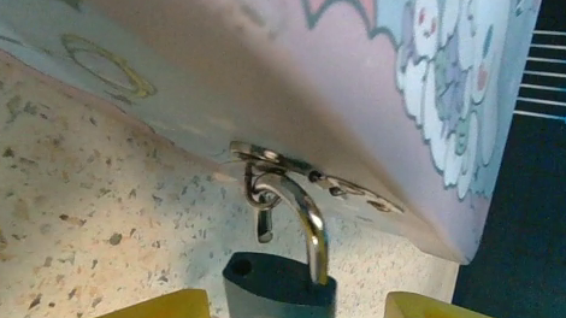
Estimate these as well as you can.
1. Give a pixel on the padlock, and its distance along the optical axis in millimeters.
(281, 310), 97mm
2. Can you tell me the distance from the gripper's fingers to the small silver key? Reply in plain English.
I can't tell, because I don't see any small silver key.
